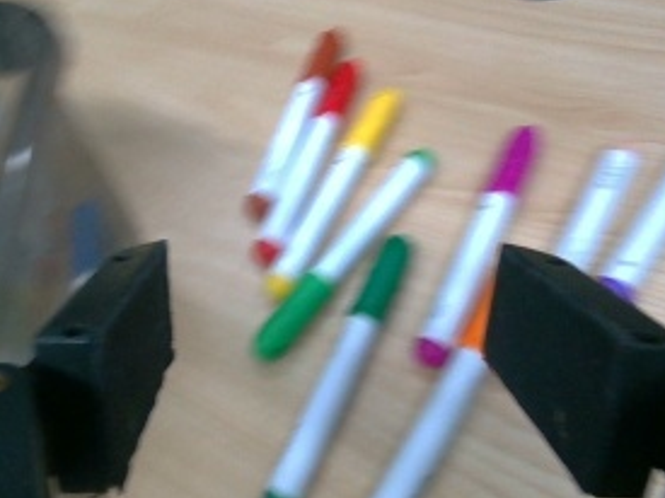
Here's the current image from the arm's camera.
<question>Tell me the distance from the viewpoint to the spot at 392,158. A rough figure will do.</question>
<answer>Around 294 mm</answer>
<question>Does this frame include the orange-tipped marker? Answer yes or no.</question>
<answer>Yes</answer>
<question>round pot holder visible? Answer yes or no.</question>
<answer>No</answer>
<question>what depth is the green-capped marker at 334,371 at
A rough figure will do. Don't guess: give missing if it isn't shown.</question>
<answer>Around 227 mm</answer>
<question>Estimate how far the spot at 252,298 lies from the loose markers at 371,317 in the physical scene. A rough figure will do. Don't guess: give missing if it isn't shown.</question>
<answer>Around 62 mm</answer>
